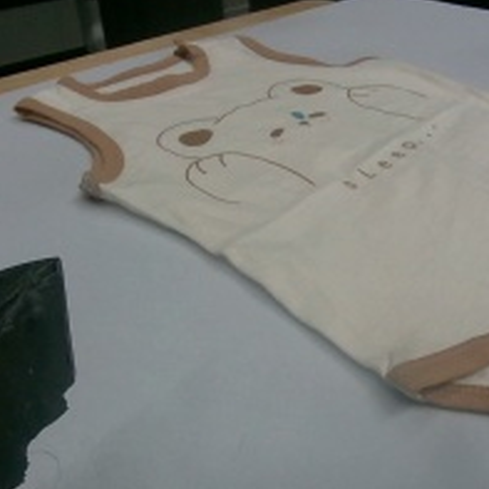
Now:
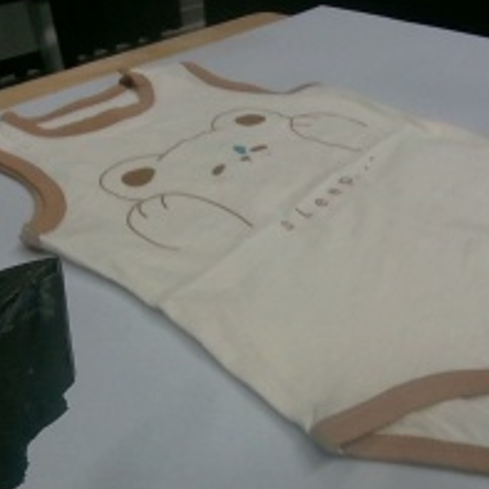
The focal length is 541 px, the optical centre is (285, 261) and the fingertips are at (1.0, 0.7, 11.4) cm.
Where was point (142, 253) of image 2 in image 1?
[203, 204]
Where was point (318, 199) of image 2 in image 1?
[381, 162]
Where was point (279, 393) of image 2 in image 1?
[350, 339]
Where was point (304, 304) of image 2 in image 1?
[372, 256]
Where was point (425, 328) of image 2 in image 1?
out of view
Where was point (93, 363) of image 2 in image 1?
[153, 306]
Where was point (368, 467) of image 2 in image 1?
[450, 416]
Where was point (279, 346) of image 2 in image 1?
[348, 295]
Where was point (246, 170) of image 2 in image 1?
[305, 133]
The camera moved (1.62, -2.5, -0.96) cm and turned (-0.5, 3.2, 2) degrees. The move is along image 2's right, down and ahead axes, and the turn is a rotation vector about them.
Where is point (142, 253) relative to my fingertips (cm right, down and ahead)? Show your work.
Match in image 1: (203, 204)
Lens distortion: small
With the camera's turn undone = (203, 204) rotated by (0.5, -3.2, -2) degrees = (170, 202)
Shift in y = 202 − 253 = -51 px
Pixels from centre = 202 − 261 = -59 px
Depth = (focal length × move down − pixels from centre × move ahead) ÷ shift = (541 × (-2.5) − (-59) × (-0.96)) ÷ (-51) = (-1352.5 − 56.64) ÷ (-51) = -1409.14 ÷ (-51) = 27.6 cm
Right of the camera = (x − centre x) × depth ÷ focal length = (142 − 285) × 27.6 ÷ 541 = -7.3 cm
Down from the camera = (y − centre y) × depth ÷ focal length = (253 − 261) × 27.6 ÷ 541 = -0.4 cm
Offset = (right, down, depth) − fingertips = (-7.3, -0.4, 27.6) − (1.0, 0.7, 11.4) = (-8.3, -1.1, 16.2) cm
Would the fingertips close on that exact spot? no
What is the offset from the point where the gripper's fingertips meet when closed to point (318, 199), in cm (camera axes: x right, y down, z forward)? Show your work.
Match in image 1: (381, 162)
Lens distortion: small
With the camera's turn undone = (381, 162) rotated by (0.5, -3.2, -2) degrees = (347, 155)
Shift in y = 155 − 199 = -44 px
Pixels from centre = 155 − 261 = -106 px
Depth = (focal length × move down − pixels from centre × move ahead) ÷ shift = (541 × (-2.5) − (-106) × (-0.96)) ÷ (-44) = (-1352.5 − 101.76) ÷ (-44) = -1454.26 ÷ (-44) = 33.1 cm
Right of the camera = (x − centre x) × depth ÷ focal length = (318 − 285) × 33.1 ÷ 541 = 2.0 cm
Down from the camera = (y − centre y) × depth ÷ focal length = (199 − 261) × 33.1 ÷ 541 = -3.8 cm
Offset = (right, down, depth) − fingertips = (2.0, -3.8, 33.1) − (1.0, 0.7, 11.4) = (1.0, -4.5, 21.7) cm
Would the fingertips close on that exact spot? no
